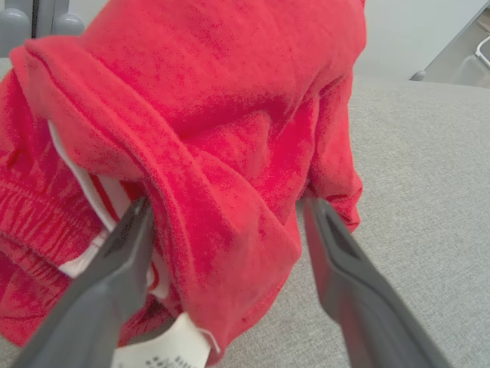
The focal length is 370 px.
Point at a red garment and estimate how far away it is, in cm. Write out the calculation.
Position in the image: (192, 97)
Edge pixels: (58, 36), (288, 274)
Span in the image = √((288 − 58)² + (274 − 36)²) = 331 px
Actual span ≈ 10.6 cm
Depth = focal length × actual span / span in the image = 370 × 10.6 / 331 = 11.8 cm
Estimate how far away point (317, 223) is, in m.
0.094
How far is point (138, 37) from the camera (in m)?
0.107
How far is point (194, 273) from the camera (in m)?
0.108
